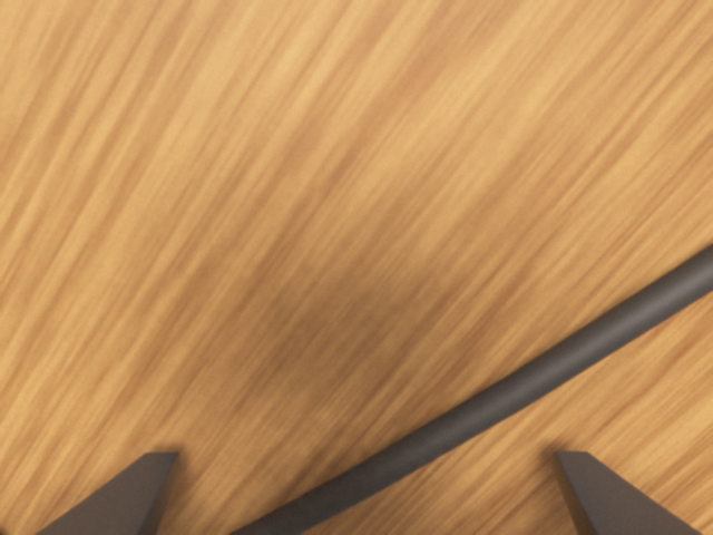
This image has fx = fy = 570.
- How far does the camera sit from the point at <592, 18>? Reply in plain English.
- Roughly 8 cm.
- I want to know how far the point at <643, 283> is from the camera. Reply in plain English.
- It's 10 cm away.
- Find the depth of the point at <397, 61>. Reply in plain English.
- 8 cm, roughly.
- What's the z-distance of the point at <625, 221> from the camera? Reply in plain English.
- That's 9 cm.
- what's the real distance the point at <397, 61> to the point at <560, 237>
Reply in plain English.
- The distance is about 4 cm.
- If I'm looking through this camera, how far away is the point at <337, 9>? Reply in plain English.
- It's about 8 cm away.
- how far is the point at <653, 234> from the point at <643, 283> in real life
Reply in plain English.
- 1 cm or so.
